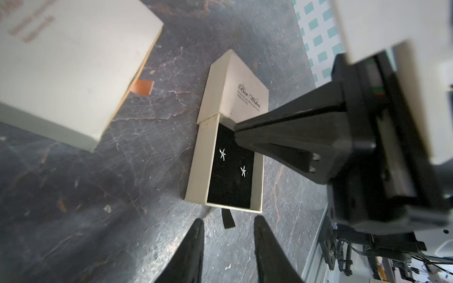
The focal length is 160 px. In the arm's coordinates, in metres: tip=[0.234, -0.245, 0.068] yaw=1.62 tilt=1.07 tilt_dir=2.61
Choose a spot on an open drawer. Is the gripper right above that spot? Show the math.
Open drawer: pixel (199, 171)
Spot straight below the gripper: (181, 219)
Error right in the picture: about 0.004 m
Error up in the picture: about 0.036 m
Picture right, in the arm's axes = (cos(yaw), sin(yaw)) = (cos(1.62), sin(1.62)) = (-0.049, 0.999)
Picture up, in the arm's axes = (-sin(yaw), cos(yaw)) = (-0.999, -0.049)
Move = error right * picture right + error up * picture up = 0.004 * (-0.049, 0.999) + 0.036 * (-0.999, -0.049) = (-0.036, 0.002) m
New position = tip + move = (0.234, -0.245) + (-0.036, 0.002) = (0.198, -0.243) m
Distance to move = sqrt((-0.036)^2 + 0.002^2) = 0.036 m
Lined up (within 0.02 m)? 0.036 >= 0.02, so no
